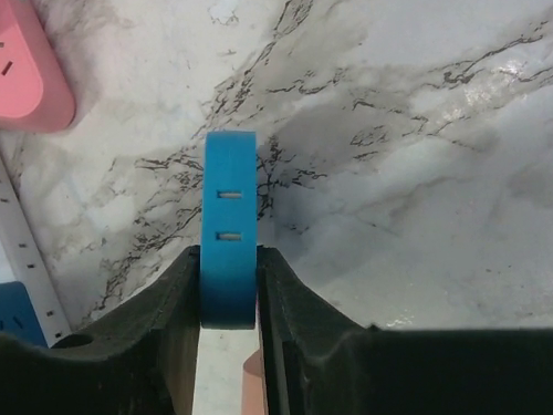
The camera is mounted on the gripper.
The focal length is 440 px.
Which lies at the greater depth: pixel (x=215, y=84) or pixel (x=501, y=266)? Pixel (x=215, y=84).
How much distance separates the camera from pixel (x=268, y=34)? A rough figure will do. Roughly 18 cm.
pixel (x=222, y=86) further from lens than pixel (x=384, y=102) Yep.
